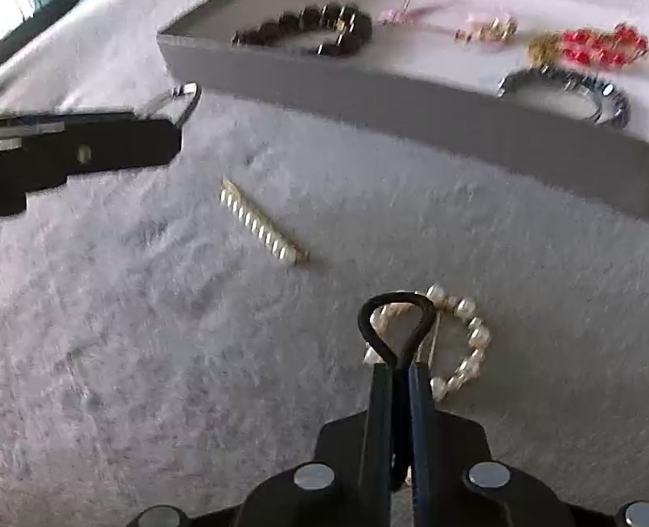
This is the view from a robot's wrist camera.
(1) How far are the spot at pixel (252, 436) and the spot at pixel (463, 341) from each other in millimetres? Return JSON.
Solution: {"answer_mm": 73}
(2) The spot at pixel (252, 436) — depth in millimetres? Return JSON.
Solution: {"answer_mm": 146}
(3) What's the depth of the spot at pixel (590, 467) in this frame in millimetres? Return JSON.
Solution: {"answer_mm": 117}
